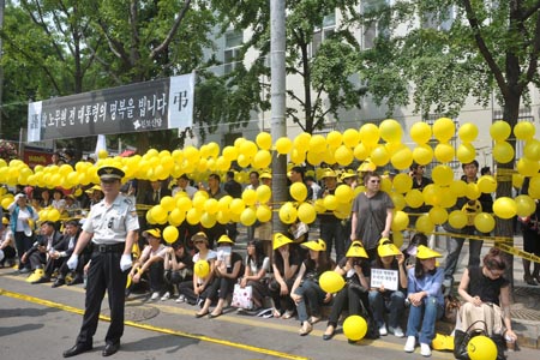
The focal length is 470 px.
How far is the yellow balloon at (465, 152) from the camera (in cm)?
540.6
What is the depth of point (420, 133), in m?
5.457
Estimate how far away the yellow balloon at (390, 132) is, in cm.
554.7
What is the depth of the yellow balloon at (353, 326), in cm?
503.5
